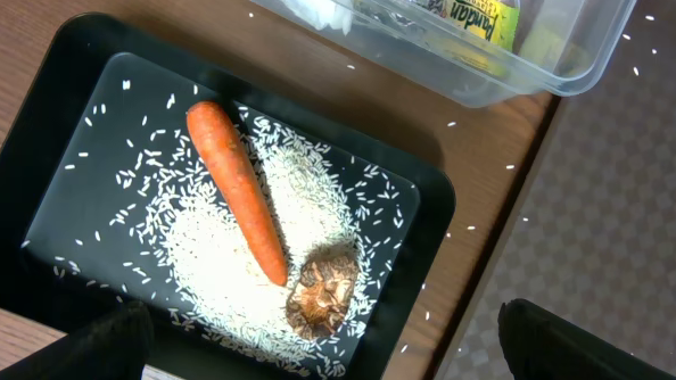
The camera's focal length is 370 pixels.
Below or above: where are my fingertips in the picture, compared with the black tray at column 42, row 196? The fingertips appear below the black tray at column 42, row 196 in the picture.
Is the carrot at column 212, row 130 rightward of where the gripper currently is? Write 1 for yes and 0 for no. 0
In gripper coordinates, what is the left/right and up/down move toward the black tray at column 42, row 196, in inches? To line the gripper up with the black tray at column 42, row 196 in its own frame, it should move 7.7 inches left and 1.7 inches down.
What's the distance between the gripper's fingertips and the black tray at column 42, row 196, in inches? From the fingertips, the distance to the black tray at column 42, row 196 comes to 10.0 inches.
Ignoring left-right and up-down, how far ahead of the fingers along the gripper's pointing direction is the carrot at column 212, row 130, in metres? Counting only the direction the gripper points, the carrot at column 212, row 130 is ahead of the jaw tips by 0.160 metres.
